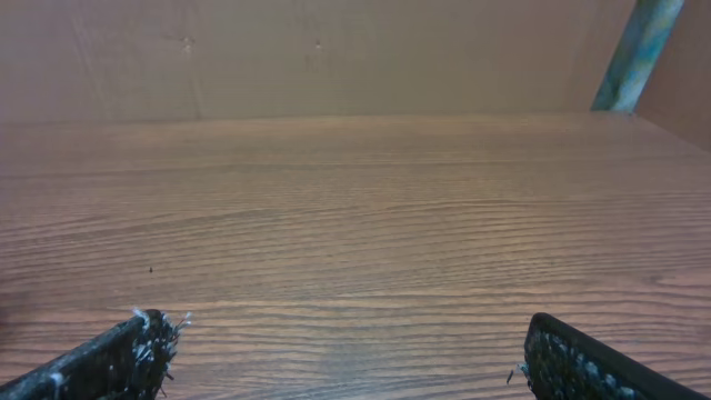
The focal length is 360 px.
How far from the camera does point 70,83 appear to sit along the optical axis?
0.543 m

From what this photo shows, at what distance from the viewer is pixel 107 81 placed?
0.545 metres

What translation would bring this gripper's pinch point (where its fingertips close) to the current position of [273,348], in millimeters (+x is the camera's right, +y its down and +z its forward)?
(-54, 69, 155)

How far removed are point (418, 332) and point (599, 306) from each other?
14.7cm

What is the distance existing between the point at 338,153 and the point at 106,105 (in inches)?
15.26

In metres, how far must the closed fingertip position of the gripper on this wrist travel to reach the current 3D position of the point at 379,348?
0.171

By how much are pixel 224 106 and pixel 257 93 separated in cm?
5.7

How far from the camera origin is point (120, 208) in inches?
15.09

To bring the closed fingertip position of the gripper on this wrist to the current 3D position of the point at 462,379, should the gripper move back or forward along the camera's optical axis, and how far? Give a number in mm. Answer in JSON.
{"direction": "forward", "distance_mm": 137}

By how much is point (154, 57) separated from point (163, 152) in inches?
6.21

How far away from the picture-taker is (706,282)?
0.300 metres

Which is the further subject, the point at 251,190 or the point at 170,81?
the point at 170,81

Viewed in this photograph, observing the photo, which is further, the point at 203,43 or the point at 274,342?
the point at 203,43

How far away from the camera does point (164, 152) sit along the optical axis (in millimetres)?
488

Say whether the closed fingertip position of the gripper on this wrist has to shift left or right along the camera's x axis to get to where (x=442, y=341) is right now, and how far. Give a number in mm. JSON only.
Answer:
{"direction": "right", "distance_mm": 64}

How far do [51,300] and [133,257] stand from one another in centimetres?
6.4

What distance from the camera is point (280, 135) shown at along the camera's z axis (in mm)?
536

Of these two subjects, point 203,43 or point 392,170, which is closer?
point 392,170

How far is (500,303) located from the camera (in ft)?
0.922

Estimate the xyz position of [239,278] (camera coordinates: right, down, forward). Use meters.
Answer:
(-0.095, 0.067, 0.303)

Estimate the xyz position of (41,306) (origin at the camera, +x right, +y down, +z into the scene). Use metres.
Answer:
(-0.241, 0.084, 0.277)

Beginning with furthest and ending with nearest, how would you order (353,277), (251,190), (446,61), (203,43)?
1. (446,61)
2. (203,43)
3. (251,190)
4. (353,277)

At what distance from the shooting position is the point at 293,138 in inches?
20.69

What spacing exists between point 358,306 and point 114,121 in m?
0.532

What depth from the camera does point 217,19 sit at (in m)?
0.509

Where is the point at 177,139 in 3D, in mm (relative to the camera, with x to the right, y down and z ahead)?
(-255, -86, 524)

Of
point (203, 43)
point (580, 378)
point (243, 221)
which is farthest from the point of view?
point (203, 43)
